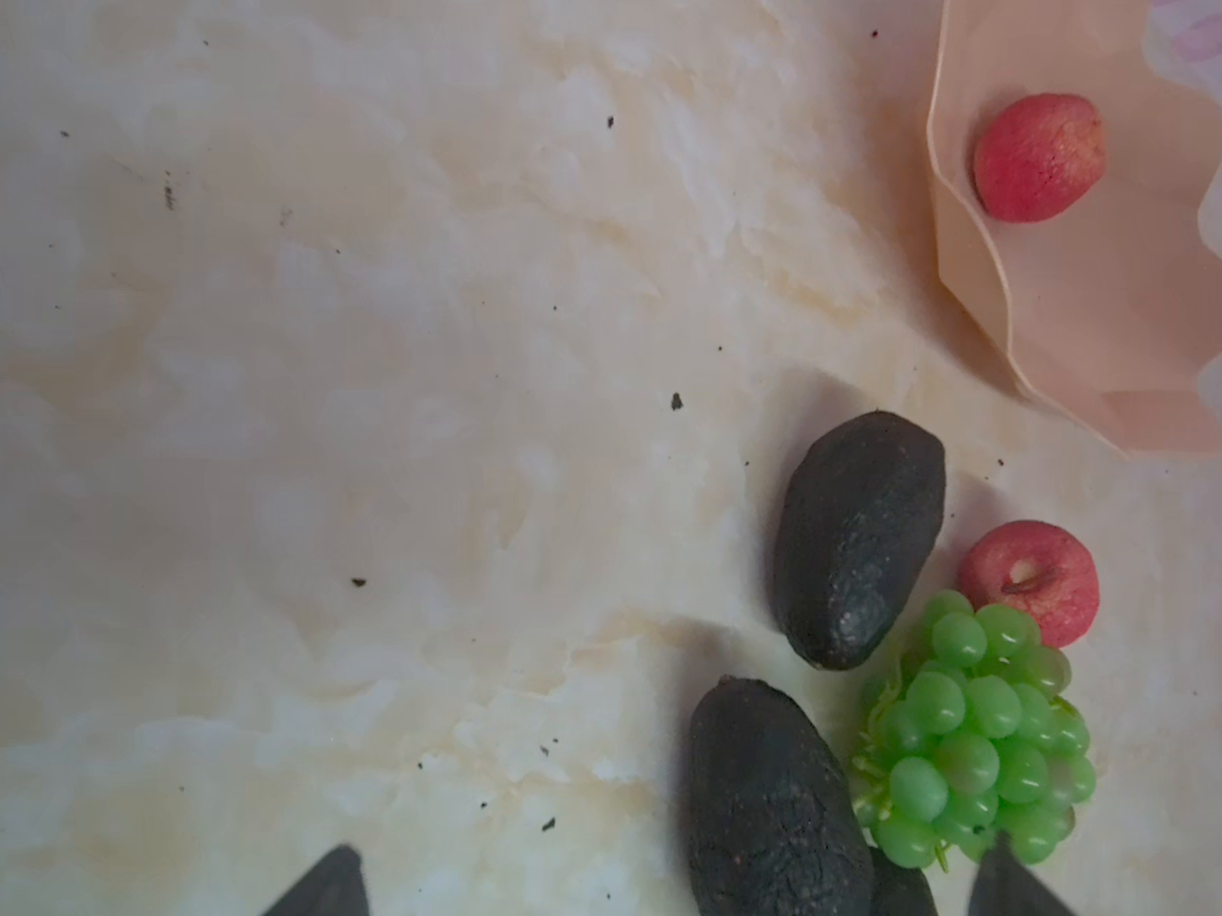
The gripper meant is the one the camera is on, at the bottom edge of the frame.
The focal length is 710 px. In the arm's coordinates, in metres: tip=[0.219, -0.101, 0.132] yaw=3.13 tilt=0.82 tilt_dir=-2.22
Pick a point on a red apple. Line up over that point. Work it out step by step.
Red apple: pixel (1031, 570)
Going straight down, the gripper lands at: (411, 747)
Offset right in the image ≈ 0.242 m
Offset up in the image ≈ 0.049 m
Image right, in the arm's axes = (cos(yaw), sin(yaw)) = (cos(3.13), sin(3.13)) = (-1.000, 0.012)
Image up, in the arm's axes = (-sin(yaw), cos(yaw)) = (-0.012, -1.000)
Move = offset right * image right + offset up * image up = 0.242 * (-1.000, 0.012) + 0.049 * (-0.012, -1.000) = (-0.243, -0.046) m
Target = tip + move = (0.219, -0.101) + (-0.243, -0.046) = (-0.024, -0.147) m
Length of the move = sqrt((-0.243)^2 + (-0.046)^2) = 0.247 m
Lined up already (within 0.02 m)? 0.247 >= 0.02, so no
